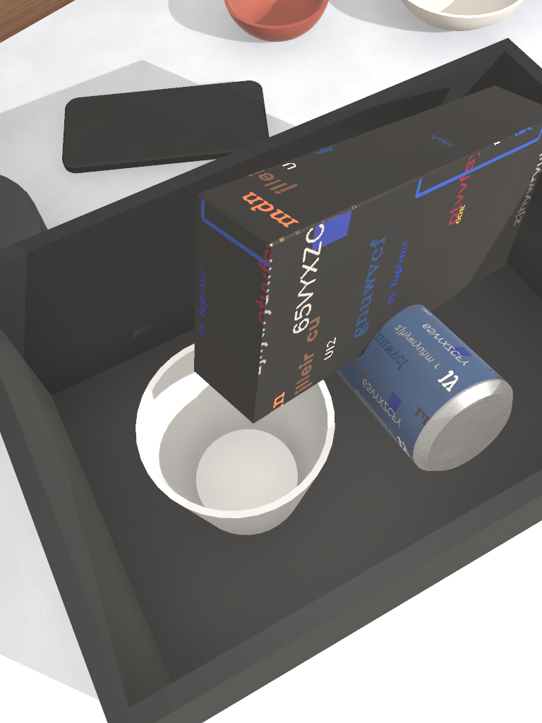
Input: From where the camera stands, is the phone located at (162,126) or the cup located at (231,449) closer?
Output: The cup
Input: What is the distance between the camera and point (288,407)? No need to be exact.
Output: 34cm
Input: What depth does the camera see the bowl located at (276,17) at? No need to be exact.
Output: 54cm
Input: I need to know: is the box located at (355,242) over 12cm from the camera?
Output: Yes
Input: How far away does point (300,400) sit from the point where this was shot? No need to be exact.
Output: 33cm
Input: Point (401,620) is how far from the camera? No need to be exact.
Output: 33cm
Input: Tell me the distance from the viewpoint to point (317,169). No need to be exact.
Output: 25cm
